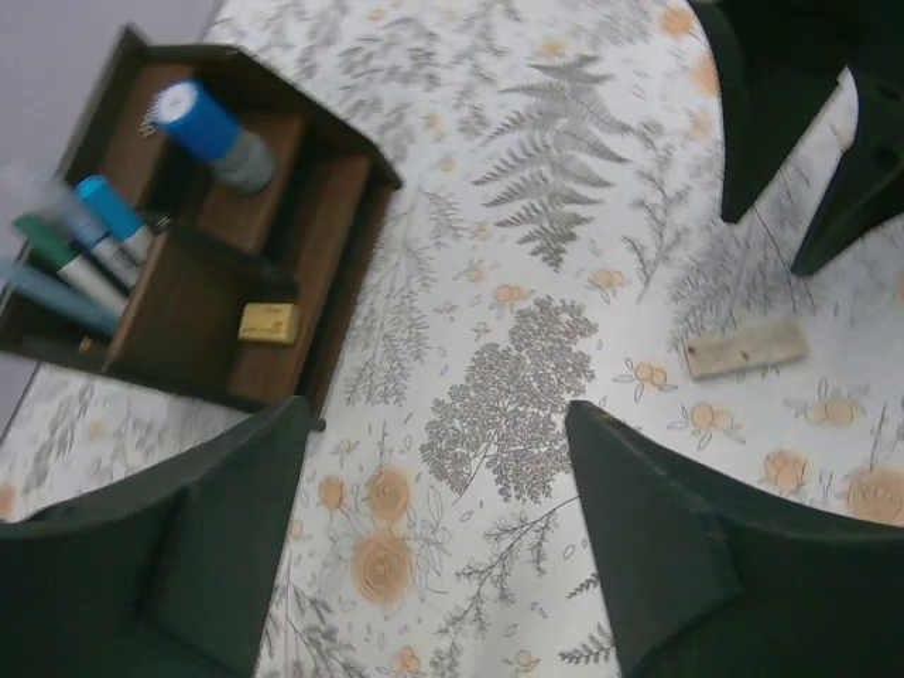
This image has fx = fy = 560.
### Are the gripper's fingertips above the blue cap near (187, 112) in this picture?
No.

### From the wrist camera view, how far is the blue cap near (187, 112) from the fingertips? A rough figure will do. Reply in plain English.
The straight-line distance between the gripper tips and the blue cap near (187, 112) is 21 centimeters.

